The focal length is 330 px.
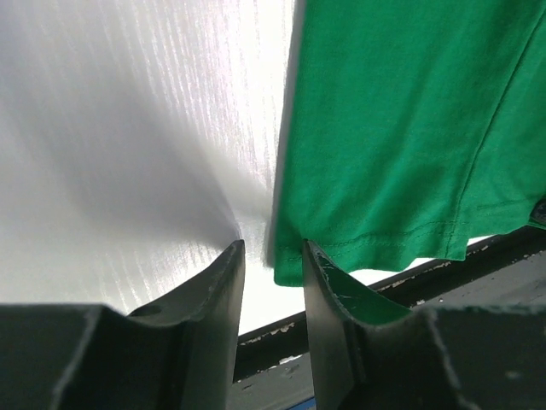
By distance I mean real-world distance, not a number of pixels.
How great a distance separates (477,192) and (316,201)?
0.10m

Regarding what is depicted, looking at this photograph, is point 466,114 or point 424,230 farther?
point 424,230

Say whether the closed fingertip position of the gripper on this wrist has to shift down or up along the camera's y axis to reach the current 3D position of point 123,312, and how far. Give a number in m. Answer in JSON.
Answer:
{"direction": "down", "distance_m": 0.027}

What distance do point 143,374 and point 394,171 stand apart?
13.8cm

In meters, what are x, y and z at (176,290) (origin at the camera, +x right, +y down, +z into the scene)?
(-0.026, 0.023, 0.090)

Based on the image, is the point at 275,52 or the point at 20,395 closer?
the point at 20,395

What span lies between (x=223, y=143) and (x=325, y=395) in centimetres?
8.6

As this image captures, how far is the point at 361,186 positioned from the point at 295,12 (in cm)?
8.1

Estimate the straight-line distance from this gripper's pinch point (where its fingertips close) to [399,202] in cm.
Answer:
7.3

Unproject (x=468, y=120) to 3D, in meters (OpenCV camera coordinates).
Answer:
(0.091, -0.039, 0.154)

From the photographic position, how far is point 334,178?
0.474 ft

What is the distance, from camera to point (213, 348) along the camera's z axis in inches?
3.50

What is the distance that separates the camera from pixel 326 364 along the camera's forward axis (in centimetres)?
9.2

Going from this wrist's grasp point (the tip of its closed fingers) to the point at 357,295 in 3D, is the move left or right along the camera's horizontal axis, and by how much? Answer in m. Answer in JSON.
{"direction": "right", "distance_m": 0.024}

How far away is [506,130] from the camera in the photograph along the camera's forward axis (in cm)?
16.6

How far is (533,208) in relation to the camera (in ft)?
0.70

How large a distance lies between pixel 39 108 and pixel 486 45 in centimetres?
16.1

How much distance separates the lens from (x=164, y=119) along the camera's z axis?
0.10 meters

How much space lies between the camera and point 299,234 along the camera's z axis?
6.03 inches

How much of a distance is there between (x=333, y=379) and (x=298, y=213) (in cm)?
7.5

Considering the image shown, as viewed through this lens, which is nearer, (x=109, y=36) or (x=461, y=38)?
(x=109, y=36)

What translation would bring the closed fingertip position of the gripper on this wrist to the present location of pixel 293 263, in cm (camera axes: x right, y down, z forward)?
(1.1, 1.0, 1.1)

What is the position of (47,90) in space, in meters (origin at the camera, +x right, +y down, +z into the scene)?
(-0.061, -0.031, 0.090)

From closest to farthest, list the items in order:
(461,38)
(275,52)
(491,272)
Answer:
(275,52)
(461,38)
(491,272)

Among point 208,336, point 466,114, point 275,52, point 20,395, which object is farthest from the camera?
point 466,114

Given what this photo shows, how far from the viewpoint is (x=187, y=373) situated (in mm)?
63

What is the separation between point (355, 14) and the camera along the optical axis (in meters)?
0.11
